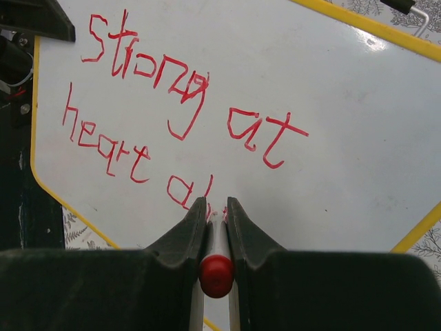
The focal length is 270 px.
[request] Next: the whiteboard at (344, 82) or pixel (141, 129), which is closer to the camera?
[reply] the whiteboard at (344, 82)
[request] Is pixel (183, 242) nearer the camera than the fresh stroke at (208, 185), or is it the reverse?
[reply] Looks like pixel (183, 242).
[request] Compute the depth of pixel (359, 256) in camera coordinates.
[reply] It's roughly 0.034 m from the lens.
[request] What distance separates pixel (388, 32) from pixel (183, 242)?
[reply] Close to 0.147 m.
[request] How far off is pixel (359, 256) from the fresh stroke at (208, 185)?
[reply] I'd say 0.182 m.
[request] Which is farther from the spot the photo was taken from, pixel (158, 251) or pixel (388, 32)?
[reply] I'd go with pixel (388, 32).
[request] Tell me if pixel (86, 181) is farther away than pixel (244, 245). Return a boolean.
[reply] true
